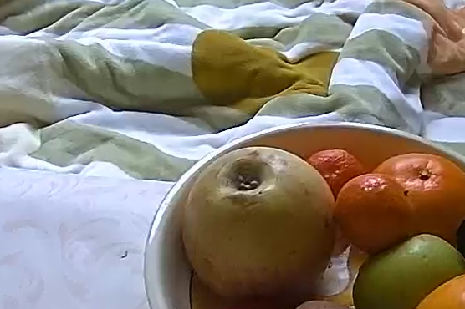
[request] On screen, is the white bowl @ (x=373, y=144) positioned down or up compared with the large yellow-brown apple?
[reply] up
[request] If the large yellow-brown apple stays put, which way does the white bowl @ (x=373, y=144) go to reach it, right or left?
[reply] left
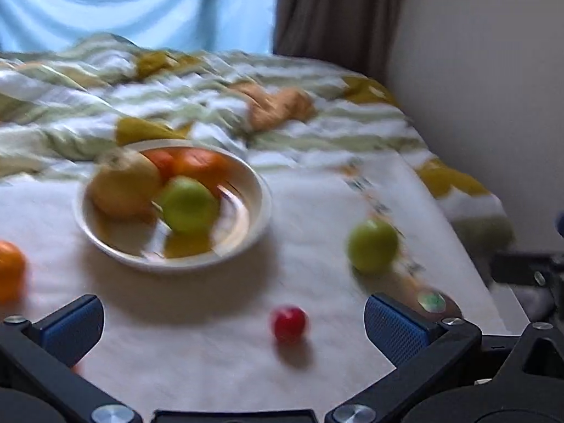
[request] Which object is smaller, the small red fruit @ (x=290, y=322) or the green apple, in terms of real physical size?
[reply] the small red fruit
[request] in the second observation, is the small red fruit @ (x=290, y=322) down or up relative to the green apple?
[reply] down
